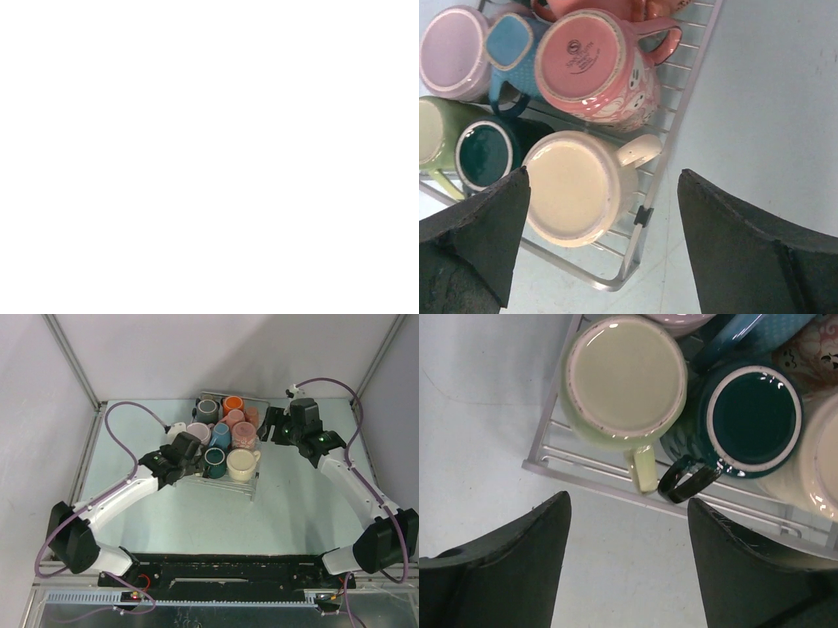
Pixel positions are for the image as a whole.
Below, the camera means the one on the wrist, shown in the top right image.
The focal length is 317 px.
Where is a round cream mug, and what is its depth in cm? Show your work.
Location: (574, 189)
Edge pixels: (588, 244), (593, 136)
Size in the image = √((593 - 588)² + (244 - 136)²) = 108 px
Real size ≈ 9.2 cm
Distance = focal length · real size / size in the image = 317 · 9.2 / 108 = 27.0 cm
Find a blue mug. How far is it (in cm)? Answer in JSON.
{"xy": [513, 47], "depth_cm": 28.5}
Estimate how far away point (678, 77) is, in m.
0.377
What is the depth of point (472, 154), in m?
0.314
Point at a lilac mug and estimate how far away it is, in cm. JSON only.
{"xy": [451, 51], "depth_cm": 33.6}
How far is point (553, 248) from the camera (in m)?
0.416
